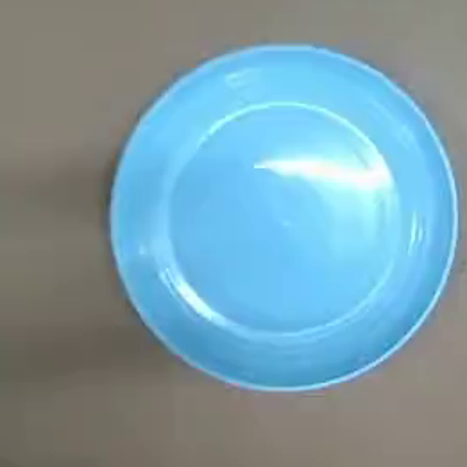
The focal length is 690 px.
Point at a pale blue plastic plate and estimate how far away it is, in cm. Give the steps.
Position in the image: (285, 210)
Edges: (111, 217), (457, 217)
Size in pixels = 457 - 111 = 346 px
True size: about 19.6 cm
Distance = focal length * true size / size in pixels = 690 * 19.6 / 346 = 39.1 cm
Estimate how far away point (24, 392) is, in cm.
41.4
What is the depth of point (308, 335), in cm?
41.9
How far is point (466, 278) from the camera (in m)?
0.43
